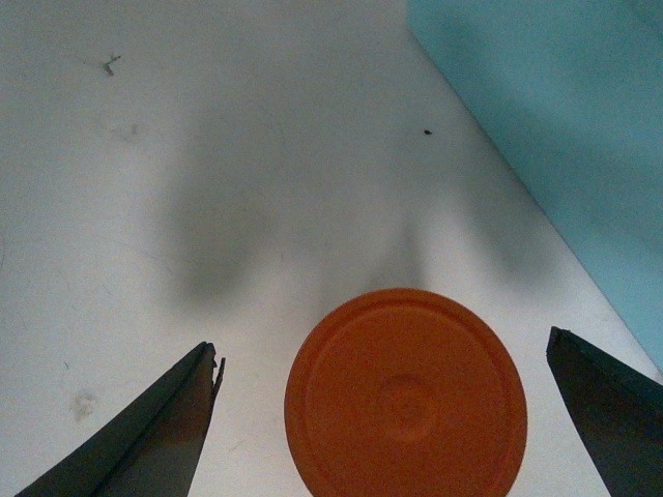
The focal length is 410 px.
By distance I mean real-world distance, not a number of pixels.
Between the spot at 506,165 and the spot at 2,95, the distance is 23 cm.
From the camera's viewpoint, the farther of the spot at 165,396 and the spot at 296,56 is the spot at 296,56.
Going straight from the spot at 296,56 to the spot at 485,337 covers 17 cm.
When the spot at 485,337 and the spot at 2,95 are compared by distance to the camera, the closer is the spot at 485,337.
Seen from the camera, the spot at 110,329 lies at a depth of 16 cm.
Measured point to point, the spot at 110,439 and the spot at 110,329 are 10 cm apart.
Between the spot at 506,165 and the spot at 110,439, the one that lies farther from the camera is the spot at 506,165.
